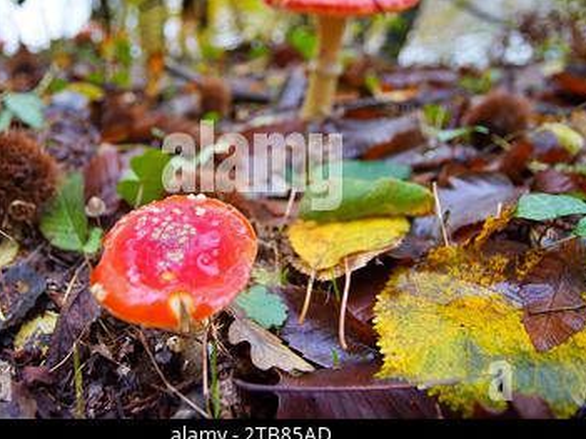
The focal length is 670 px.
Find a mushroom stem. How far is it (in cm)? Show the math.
Position in the image: (324, 67)
Edges: (314, 117), (334, 17)
Apparent size = √((334 − 314)² + (117 − 17)²) = 102 px
Real size ≈ 8.5 cm
Depth = focal length × real size ÷ apparent size = 670 × 8.5 ÷ 102 = 55.8 cm
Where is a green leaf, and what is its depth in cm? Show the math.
Position in the image: (366, 199)
Edges: (303, 201), (431, 197)
Apparent size = √((431 − 303)² + (201 − 197)²) = 128 px
Real size ≈ 6.4 cm
Depth = focal length × real size ÷ apparent size = 670 × 6.4 ÷ 128 = 33.5 cm
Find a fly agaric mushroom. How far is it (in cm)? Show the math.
Position in the image: (174, 262)
Edges: (94, 294), (252, 231)
Apparent size = √((252 − 94)² + (294 − 231)²) = 170 px
Real size ≈ 6.6 cm
Depth = focal length × real size ÷ apparent size = 670 × 6.6 ÷ 170 = 26.0 cm
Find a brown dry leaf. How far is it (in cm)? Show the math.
Position in the image: (348, 396)
Edges: (239, 386), (436, 404)
Apparent size = √((436 − 239)² + (404 − 386)²) = 198 px
Real size ≈ 7.5 cm
Depth = focal length × real size ÷ apparent size = 670 × 7.5 ÷ 198 = 25.4 cm
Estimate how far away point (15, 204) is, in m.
0.345
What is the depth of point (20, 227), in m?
0.363
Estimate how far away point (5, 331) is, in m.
0.303
